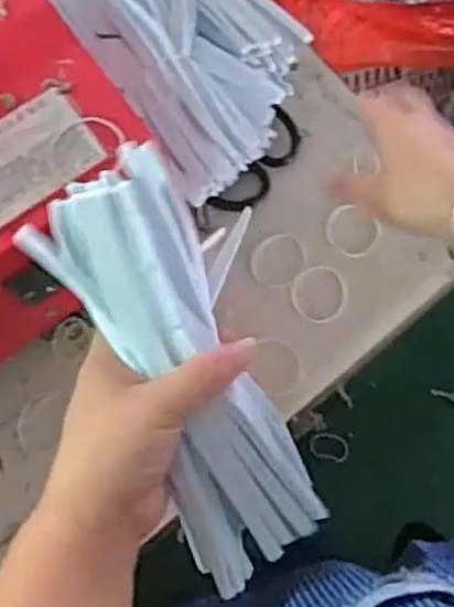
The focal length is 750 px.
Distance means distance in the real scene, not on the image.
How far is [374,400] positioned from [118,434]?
1.001 m

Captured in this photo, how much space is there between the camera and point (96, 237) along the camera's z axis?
38.2 cm

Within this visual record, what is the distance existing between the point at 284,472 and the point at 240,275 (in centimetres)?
24.3

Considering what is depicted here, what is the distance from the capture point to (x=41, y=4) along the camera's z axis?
0.490m

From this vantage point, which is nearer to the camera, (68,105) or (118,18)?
(68,105)

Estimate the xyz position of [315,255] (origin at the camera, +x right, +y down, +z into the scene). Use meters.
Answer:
(0.076, -0.041, 0.637)

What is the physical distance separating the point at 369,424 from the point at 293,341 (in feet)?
2.419

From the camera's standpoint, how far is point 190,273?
420 millimetres

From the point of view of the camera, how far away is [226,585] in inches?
16.29

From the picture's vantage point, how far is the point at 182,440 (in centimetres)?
40.1

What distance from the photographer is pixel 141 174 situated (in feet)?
1.351

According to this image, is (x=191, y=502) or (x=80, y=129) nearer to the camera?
(x=191, y=502)

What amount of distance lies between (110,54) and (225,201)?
0.509ft

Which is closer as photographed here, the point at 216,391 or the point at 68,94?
the point at 216,391

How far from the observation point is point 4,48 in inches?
19.09

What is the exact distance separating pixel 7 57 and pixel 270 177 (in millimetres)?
251

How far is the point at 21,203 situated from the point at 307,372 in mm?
265

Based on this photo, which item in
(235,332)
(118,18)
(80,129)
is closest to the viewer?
(80,129)

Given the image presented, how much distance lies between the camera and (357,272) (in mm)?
631

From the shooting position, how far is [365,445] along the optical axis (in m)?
1.308

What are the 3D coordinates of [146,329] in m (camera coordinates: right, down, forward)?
(-0.039, 0.011, 0.390)

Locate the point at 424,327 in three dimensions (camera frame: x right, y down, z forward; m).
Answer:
(0.343, 0.039, 1.305)

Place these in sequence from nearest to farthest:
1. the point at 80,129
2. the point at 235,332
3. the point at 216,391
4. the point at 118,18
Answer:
the point at 216,391 < the point at 80,129 < the point at 118,18 < the point at 235,332
